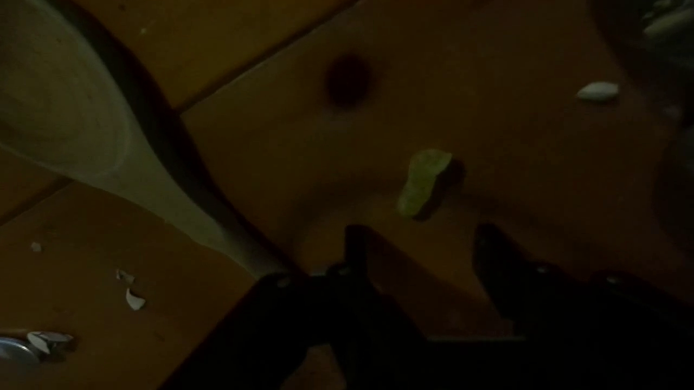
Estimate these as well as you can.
**Question:** I need to know if the peanut located at (x=422, y=184) is closer than 200 mm to the camera.
**Answer:** Yes

**Question:** Point (x=123, y=234) is it farther from camera than point (x=272, y=39)?
**Answer:** Yes

**Question:** Which of these two is further from the camera: point (x=505, y=35), point (x=401, y=168)?
**Answer:** Point (x=401, y=168)

**Question:** Let me know the depth of point (x=109, y=299). Use millimeters.
**Answer:** 189 mm

**Question:** I'd like the distance from the camera to point (x=35, y=24). Use millimeters.
**Answer:** 126 mm

**Question:** distance from camera to point (x=394, y=63) (millimeters)?
**Answer:** 135 mm

